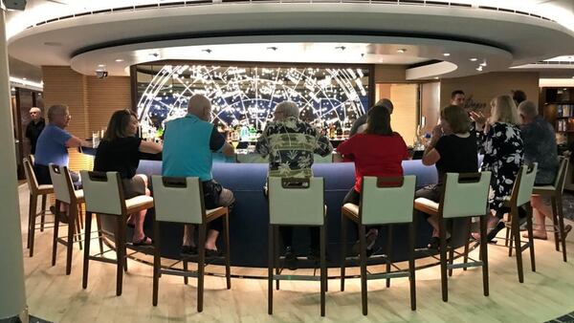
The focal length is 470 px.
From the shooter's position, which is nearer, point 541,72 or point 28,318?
point 28,318

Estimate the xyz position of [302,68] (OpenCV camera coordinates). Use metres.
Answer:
(0.32, -1.89, 9.50)

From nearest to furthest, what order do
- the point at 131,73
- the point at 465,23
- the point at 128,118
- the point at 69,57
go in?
the point at 128,118 < the point at 465,23 < the point at 69,57 < the point at 131,73

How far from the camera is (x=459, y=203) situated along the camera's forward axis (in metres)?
3.56

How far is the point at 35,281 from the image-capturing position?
4.07 m

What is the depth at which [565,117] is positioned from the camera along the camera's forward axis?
1098cm

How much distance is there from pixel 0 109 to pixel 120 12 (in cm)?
215

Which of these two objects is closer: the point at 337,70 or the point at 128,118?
the point at 128,118

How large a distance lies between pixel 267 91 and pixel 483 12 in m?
5.25

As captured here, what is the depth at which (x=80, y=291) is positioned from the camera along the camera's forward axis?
382 cm

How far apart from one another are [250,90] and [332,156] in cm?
472

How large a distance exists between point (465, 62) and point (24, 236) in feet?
21.3

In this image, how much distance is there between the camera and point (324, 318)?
3338 millimetres

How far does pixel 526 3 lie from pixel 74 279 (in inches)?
205

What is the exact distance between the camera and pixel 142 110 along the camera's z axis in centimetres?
943

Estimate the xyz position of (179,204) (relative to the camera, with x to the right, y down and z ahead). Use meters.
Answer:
(-0.77, 0.31, 3.37)

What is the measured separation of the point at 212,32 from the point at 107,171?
2.24m

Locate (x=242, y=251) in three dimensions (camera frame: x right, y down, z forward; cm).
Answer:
(-41, 83, 429)

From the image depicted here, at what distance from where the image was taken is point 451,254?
4.16 meters

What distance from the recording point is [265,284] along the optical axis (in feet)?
13.1

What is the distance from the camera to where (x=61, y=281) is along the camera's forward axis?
4.05m

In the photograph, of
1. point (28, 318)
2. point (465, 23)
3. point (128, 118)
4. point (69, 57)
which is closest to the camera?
point (28, 318)
